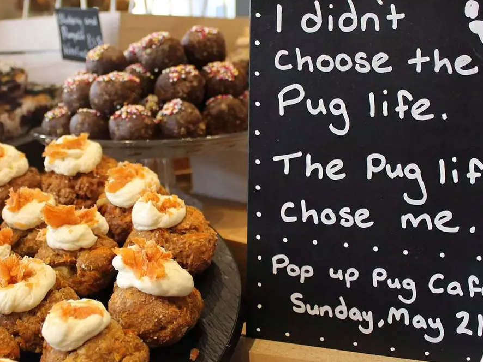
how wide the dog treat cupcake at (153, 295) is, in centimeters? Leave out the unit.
4.4
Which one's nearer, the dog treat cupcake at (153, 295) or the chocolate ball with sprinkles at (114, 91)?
dog treat cupcake
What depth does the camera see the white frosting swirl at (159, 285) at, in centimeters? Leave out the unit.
40.6
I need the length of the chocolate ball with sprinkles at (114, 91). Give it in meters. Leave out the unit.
0.040
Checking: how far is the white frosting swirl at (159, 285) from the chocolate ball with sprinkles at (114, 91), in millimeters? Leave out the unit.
240
